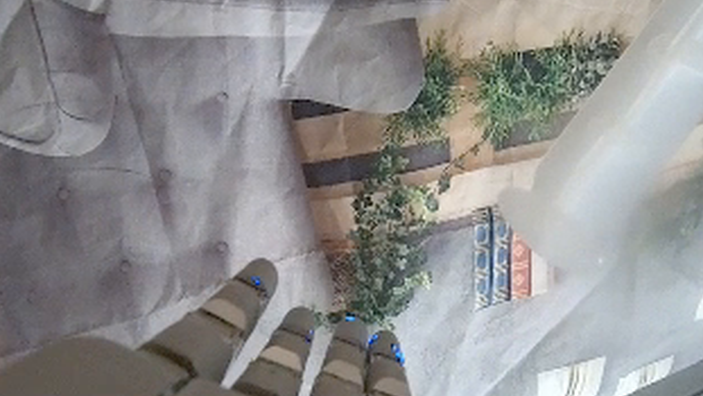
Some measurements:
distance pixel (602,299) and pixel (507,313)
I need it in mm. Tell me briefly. A straight line from pixel (602,299) to pixel (507,313) would be 178 millimeters long.
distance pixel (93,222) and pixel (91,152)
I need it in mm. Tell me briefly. A straight line from pixel (93,222) to pixel (91,152) would be 69 millimeters long.
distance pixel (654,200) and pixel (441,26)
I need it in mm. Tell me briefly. A straight line from pixel (654,200) to pixel (441,26) would be 447 millimeters long.
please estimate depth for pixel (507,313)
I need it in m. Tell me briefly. The distance from the camera to pixel (507,313) is 0.754 meters.
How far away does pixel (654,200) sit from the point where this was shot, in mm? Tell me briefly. The estimated depth of pixel (654,200) from the camera is 797 millimeters.
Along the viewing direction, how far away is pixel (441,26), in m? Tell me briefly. The camera sees pixel (441,26) at a depth of 0.645 meters.
